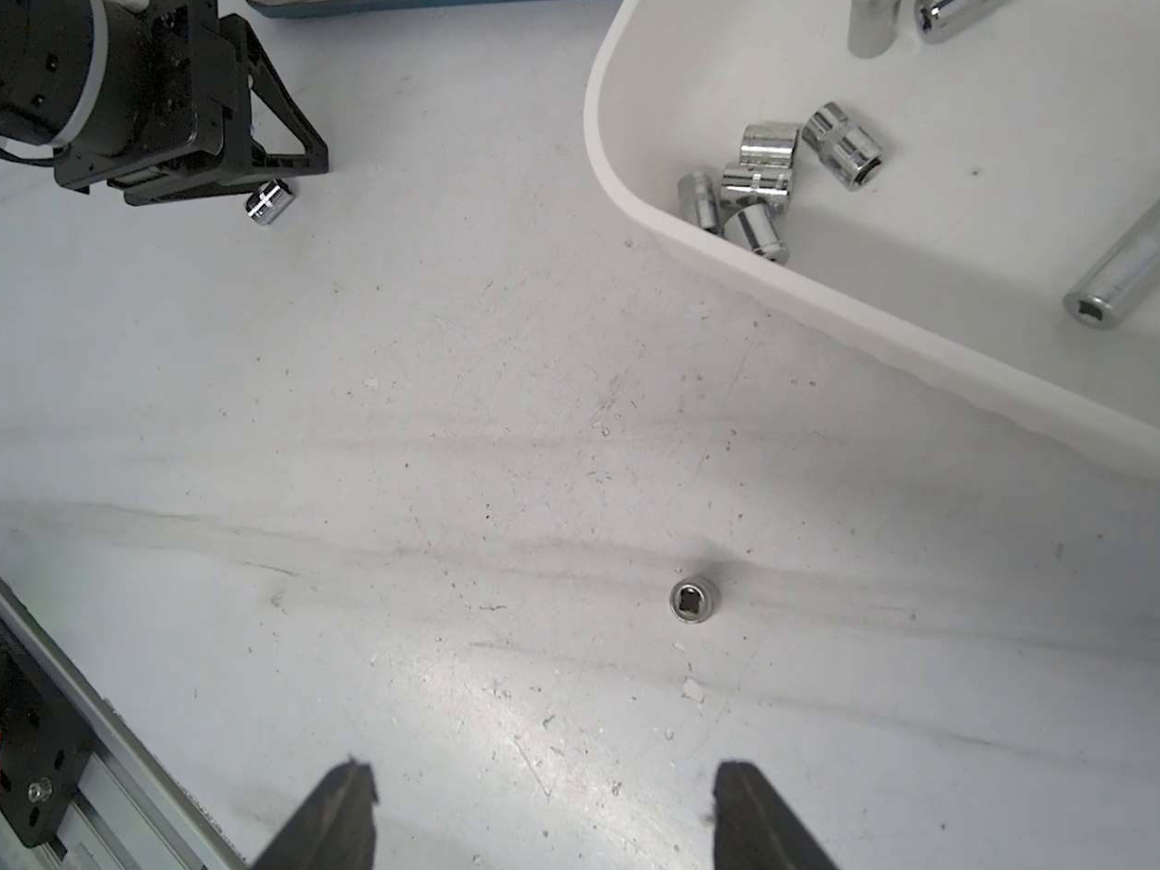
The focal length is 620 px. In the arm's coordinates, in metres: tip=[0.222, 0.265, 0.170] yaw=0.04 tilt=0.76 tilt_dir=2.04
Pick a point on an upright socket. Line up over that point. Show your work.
Upright socket: at (696, 599)
Going straight down, the gripper lands at: (699, 674)
Offset right in the image ≈ 0.004 m
Offset up in the image ≈ 0.026 m
Image right, in the arm's axes = (cos(yaw), sin(yaw)) = (cos(0.04), sin(0.04)) = (0.999, 0.040)
Image up, in the arm's axes = (-sin(yaw), cos(yaw)) = (-0.040, 0.999)
Move = offset right · image right + offset up · image up = 0.004 · (0.999, 0.040) + 0.026 · (-0.040, 0.999) = (0.003, 0.026) m
Target = tip + move = (0.222, 0.265) + (0.003, 0.026) = (0.225, 0.291) m
Distance to move = √(0.003² + 0.026²) = 0.026 m
Lined up before moving (within 0.02 m)? 0.026 ≥ 0.02, so no
